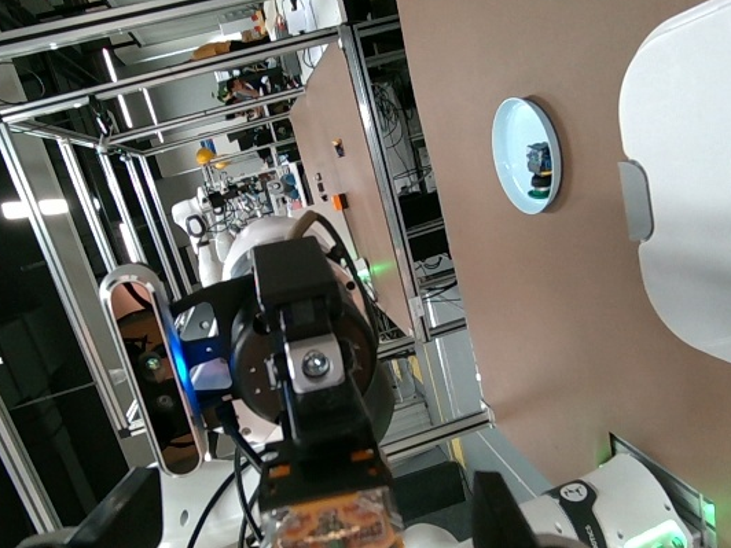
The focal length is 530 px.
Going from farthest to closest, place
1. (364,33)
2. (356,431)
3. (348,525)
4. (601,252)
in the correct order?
1. (364,33)
2. (601,252)
3. (356,431)
4. (348,525)

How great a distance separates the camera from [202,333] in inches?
10.69

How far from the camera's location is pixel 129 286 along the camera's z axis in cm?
24.7

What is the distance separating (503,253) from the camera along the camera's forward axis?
1084 mm

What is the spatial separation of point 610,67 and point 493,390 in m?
0.933

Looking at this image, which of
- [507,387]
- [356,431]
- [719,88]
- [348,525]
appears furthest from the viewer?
[507,387]

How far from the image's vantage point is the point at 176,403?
26.9 cm

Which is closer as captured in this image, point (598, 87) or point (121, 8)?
point (598, 87)

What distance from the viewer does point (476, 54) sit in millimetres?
950

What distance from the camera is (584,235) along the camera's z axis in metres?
0.789

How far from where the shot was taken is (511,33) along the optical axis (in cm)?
82.3

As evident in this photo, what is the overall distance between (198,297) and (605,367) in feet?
2.437

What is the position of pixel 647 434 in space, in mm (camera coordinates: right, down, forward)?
(413, 236, 773)

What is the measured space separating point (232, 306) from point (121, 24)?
1.078 meters

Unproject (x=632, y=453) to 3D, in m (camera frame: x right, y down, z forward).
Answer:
(0.419, 0.283, 0.828)

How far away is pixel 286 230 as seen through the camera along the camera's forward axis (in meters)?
0.356

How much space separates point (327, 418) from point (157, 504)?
6.1 centimetres

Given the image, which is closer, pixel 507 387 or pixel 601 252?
pixel 601 252

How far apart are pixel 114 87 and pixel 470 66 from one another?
1282 millimetres

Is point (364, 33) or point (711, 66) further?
point (364, 33)

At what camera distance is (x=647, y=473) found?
0.778 metres

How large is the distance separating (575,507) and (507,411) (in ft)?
1.946

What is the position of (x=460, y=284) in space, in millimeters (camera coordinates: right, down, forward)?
(250, 30, 1401)
